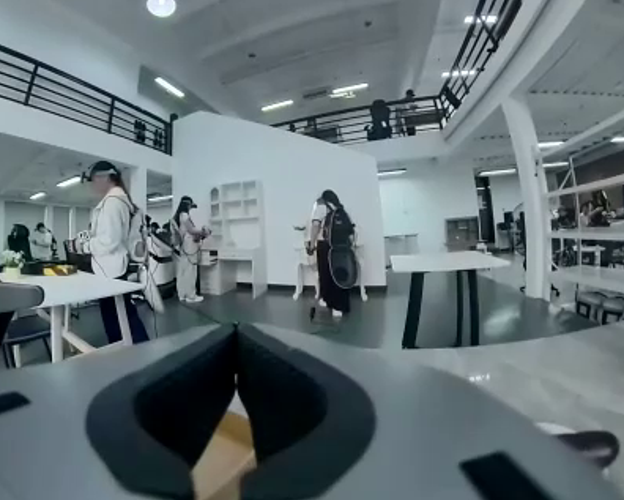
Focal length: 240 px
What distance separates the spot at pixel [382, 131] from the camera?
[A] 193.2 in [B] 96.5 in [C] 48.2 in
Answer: A
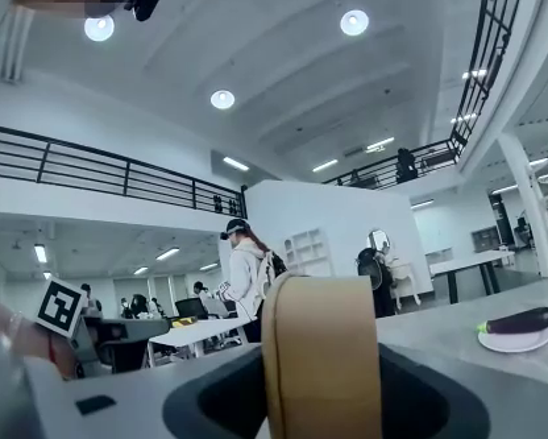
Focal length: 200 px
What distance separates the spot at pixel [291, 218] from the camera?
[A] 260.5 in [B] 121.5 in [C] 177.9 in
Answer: C
